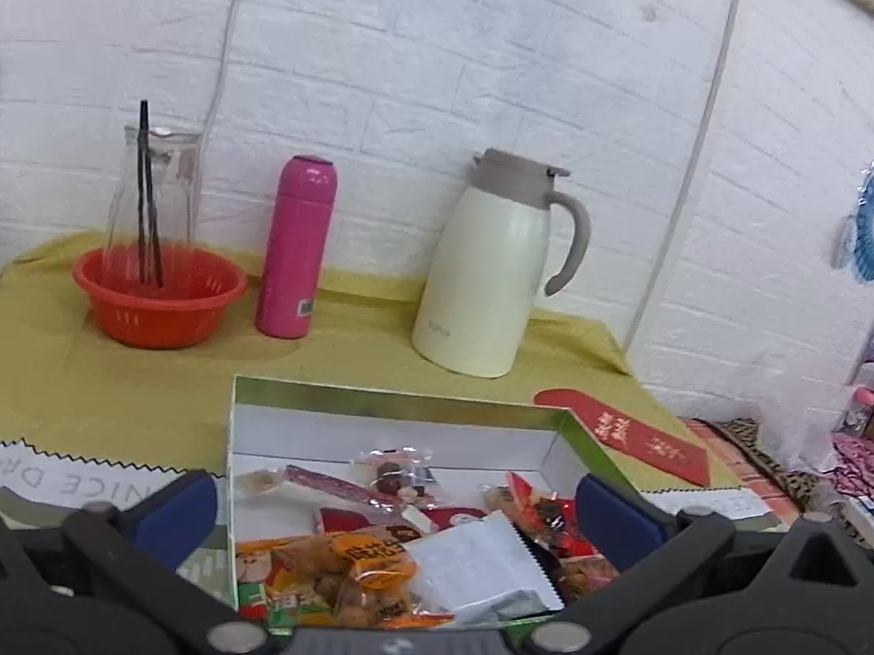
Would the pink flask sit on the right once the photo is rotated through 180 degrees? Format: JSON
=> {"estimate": "yes"}
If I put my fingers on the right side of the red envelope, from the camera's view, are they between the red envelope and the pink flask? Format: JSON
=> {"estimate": "no"}
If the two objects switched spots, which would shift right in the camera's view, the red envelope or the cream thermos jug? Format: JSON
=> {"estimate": "the cream thermos jug"}
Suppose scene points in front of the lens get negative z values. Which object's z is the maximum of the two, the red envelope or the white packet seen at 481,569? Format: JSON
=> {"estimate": "the white packet"}
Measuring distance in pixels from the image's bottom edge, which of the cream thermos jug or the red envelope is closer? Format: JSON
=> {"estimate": "the red envelope"}
